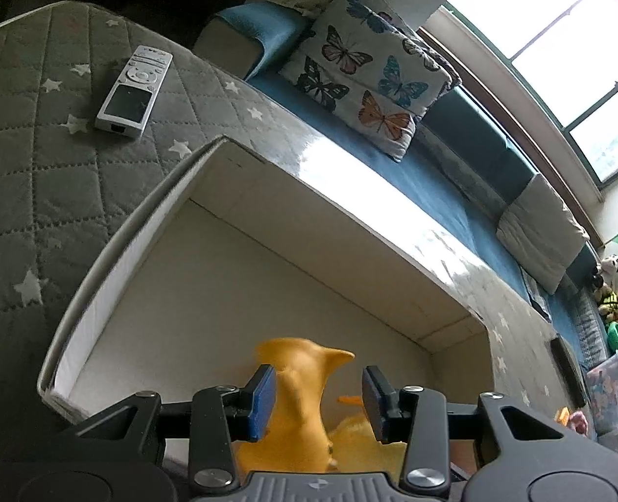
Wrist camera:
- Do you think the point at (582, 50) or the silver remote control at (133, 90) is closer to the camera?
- The silver remote control at (133, 90).
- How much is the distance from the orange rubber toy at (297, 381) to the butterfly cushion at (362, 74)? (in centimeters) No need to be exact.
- 143 centimeters.
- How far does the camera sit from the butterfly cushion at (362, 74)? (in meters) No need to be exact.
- 1.36 meters.
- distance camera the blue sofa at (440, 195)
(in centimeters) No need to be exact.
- 156 centimeters.
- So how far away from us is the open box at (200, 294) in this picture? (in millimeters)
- 239 millimeters.
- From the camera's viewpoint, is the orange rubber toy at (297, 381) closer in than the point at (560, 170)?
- Yes.
